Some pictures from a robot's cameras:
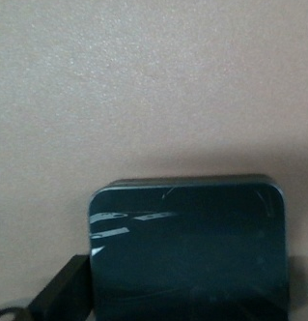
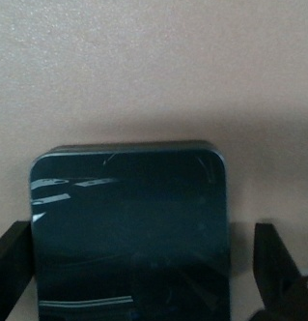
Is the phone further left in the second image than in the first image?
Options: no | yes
yes
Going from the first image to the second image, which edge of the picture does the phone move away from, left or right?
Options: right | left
right
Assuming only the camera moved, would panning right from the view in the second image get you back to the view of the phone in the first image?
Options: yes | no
no
